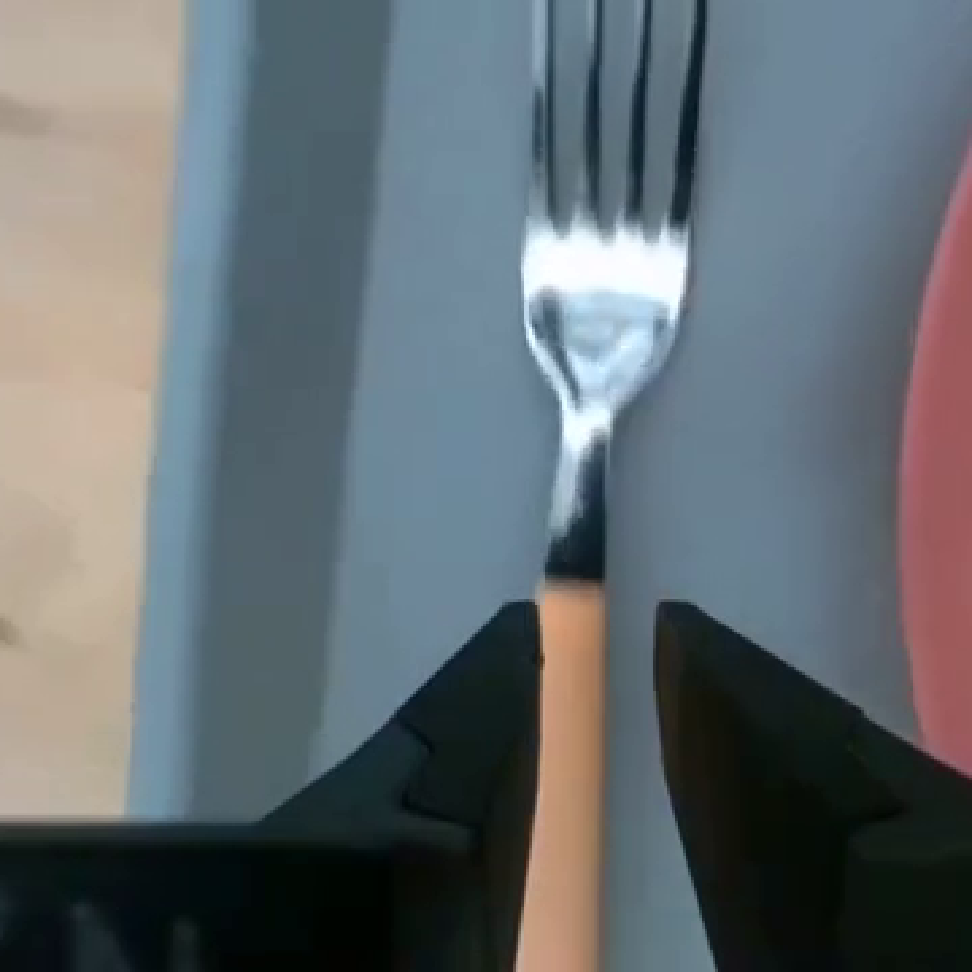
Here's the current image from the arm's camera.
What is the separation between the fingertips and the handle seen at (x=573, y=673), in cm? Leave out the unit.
1.9
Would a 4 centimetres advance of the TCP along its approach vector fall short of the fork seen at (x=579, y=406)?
No.
